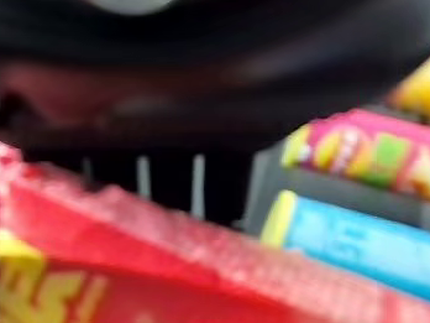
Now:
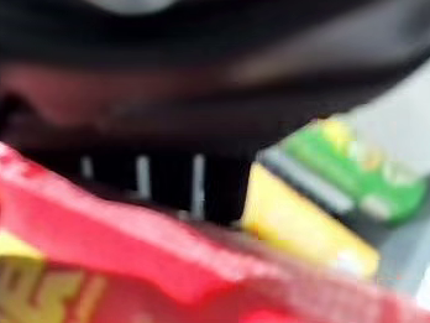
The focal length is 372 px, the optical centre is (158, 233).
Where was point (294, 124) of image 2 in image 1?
on the gripper
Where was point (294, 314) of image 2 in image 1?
moved
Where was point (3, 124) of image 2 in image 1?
on the gripper
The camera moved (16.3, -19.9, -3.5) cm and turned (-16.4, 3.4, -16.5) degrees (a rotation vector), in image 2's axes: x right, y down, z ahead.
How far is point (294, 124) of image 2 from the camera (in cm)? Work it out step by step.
Same point in image 1: it moves with the camera, so can't triangulate
Depth ≈ 6.1 cm
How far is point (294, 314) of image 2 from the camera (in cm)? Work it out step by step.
Same point in image 1: it moved, so can't triangulate
Depth ≈ 7.0 cm
